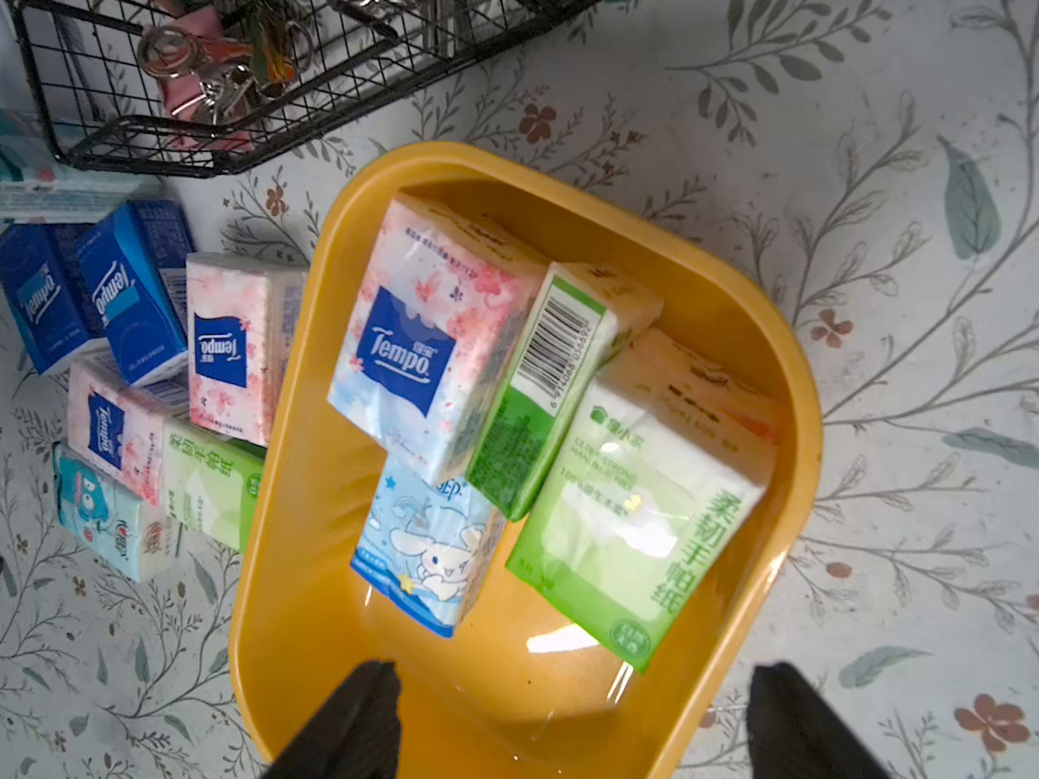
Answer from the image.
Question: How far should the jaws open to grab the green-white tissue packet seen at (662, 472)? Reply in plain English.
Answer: The green-white tissue packet seen at (662, 472): about 5.1cm.

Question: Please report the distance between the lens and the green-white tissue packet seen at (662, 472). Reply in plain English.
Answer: It's 16.3cm away.

